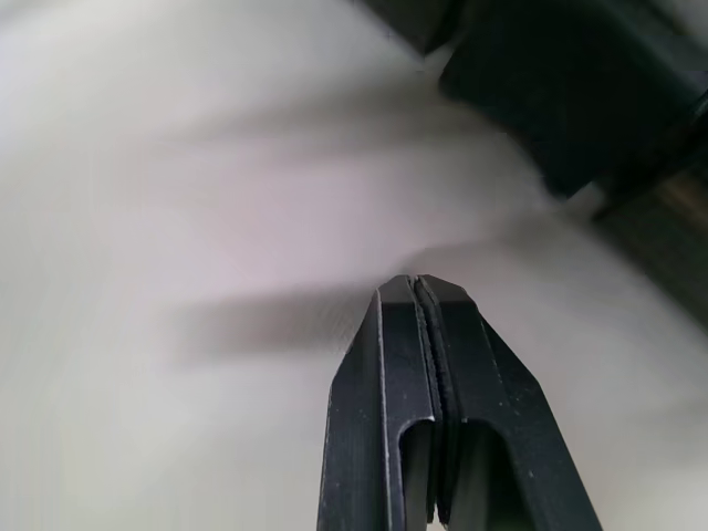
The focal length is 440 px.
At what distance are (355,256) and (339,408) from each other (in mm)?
46

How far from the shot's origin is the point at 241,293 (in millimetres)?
101

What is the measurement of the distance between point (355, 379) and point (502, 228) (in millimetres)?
52

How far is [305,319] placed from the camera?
3.95 inches

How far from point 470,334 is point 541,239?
38mm

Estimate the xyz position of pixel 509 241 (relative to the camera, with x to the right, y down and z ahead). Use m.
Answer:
(0.035, -0.005, 0.096)

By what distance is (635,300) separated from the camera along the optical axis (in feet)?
0.30

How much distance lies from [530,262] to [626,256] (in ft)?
0.06

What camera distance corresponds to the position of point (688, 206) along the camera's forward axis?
73 mm

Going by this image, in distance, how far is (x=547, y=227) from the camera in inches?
3.74

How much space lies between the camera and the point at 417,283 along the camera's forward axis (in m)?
0.08

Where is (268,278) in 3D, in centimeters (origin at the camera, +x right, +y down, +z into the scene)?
(-1.9, 0.3, 10.2)

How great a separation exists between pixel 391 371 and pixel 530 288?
0.147 feet

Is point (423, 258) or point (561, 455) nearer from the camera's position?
point (561, 455)

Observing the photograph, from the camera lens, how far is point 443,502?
65 mm

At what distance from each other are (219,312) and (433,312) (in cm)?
5.1

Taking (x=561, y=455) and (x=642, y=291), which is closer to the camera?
(x=561, y=455)

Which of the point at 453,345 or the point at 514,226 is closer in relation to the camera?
the point at 453,345

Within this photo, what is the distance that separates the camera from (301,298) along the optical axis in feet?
0.33

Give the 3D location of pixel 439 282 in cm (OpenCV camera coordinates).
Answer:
(1.7, 0.3, 8.3)

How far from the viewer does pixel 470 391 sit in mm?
61
